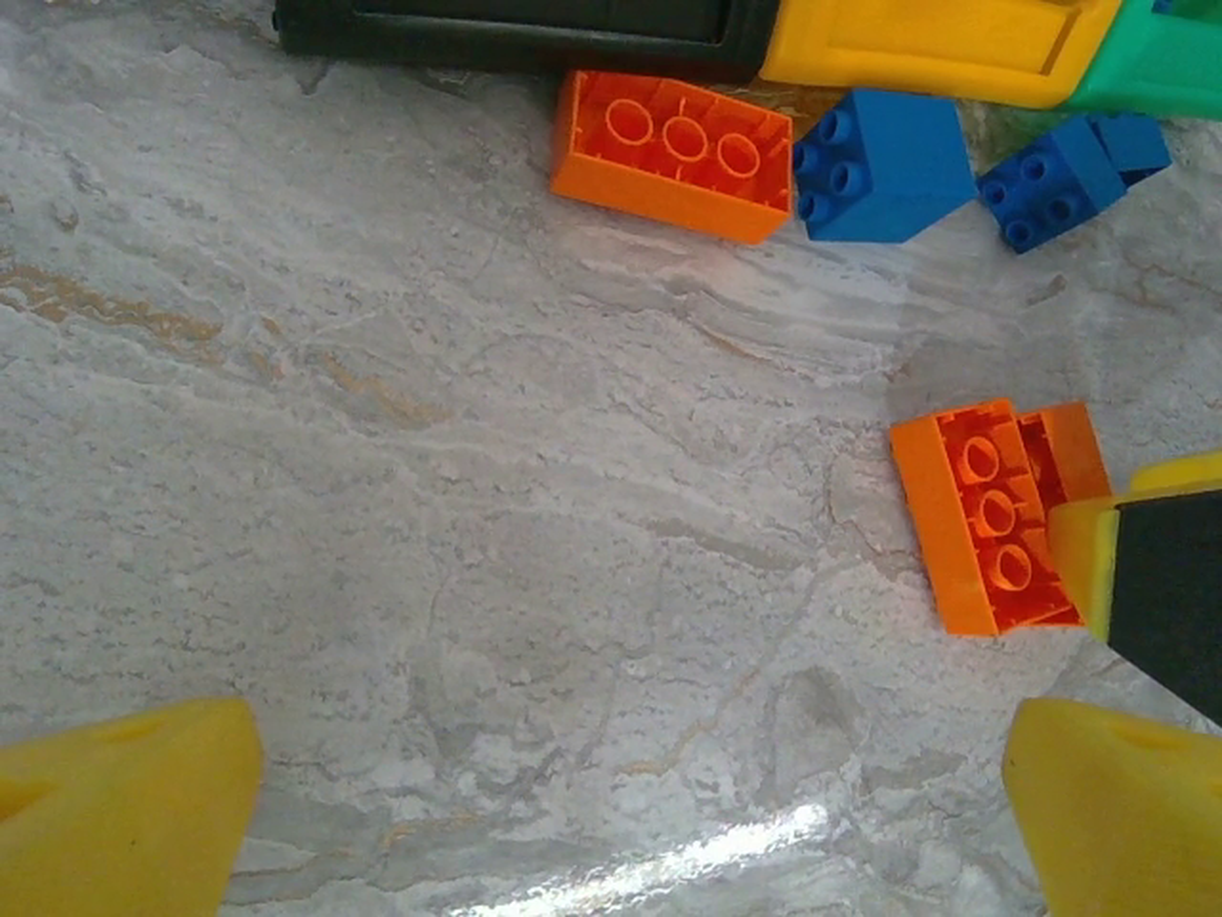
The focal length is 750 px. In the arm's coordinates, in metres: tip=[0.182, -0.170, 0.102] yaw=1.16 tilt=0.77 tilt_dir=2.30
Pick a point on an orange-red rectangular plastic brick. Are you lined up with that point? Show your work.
Orange-red rectangular plastic brick: pixel (680, 153)
Spot straight below the gripper: (487, 695)
Gap right in the image ≈ 0.042 m
Gap up in the image ≈ 0.141 m
Image right, in the arm's axes = (cos(yaw), sin(yaw)) = (cos(1.16), sin(1.16)) = (0.399, 0.917)
Image up, in the arm's axes = (-sin(yaw), cos(yaw)) = (-0.917, 0.399)
Move = gap right · image right + gap up · image up = 0.042 · (0.399, 0.917) + 0.141 · (-0.917, 0.399) = (-0.113, 0.095) m
New position = tip + move = (0.182, -0.170) + (-0.113, 0.095) = (0.069, -0.075) m
Distance to move = √((-0.113)² + 0.095²) = 0.148 m
Lined up (within 0.02 m)? 0.148 ≥ 0.02, so no
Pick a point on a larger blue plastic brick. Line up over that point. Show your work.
Larger blue plastic brick: pixel (881, 167)
Spot straight below the gripper: (487, 695)
Gap right in the image ≈ 0.097 m
Gap up in the image ≈ 0.140 m
Image right, in the arm's axes = (cos(yaw), sin(yaw)) = (cos(1.16), sin(1.16)) = (0.399, 0.917)
Image up, in the arm's axes = (-sin(yaw), cos(yaw)) = (-0.917, 0.399)
Move = gap right · image right + gap up · image up = 0.097 · (0.399, 0.917) + 0.140 · (-0.917, 0.399) = (-0.090, 0.145) m
New position = tip + move = (0.182, -0.170) + (-0.090, 0.145) = (0.092, -0.025) m
Distance to move = √((-0.090)² + 0.145²) = 0.171 m
Lined up to begin with (within 0.02 m)? 0.171 ≥ 0.02, so no
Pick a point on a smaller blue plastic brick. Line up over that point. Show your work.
Smaller blue plastic brick: pixel (1058, 182)
Spot straight below the gripper: (487, 695)
Gap right in the image ≈ 0.172 m
Gap up in the image ≈ 0.156 m
Image right, in the arm's axes = (cos(yaw), sin(yaw)) = (cos(1.16), sin(1.16)) = (0.399, 0.917)
Image up, in the arm's axes = (-sin(yaw), cos(yaw)) = (-0.917, 0.399)
Move = gap right · image right + gap up · image up = 0.172 · (0.399, 0.917) + 0.156 · (-0.917, 0.399) = (-0.074, 0.220) m
New position = tip + move = (0.182, -0.170) + (-0.074, 0.220) = (0.108, 0.050) m
Distance to move = √((-0.074)² + 0.220²) = 0.232 m
Lined up to begin with (within 0.02 m)? 0.232 ≥ 0.02, so no
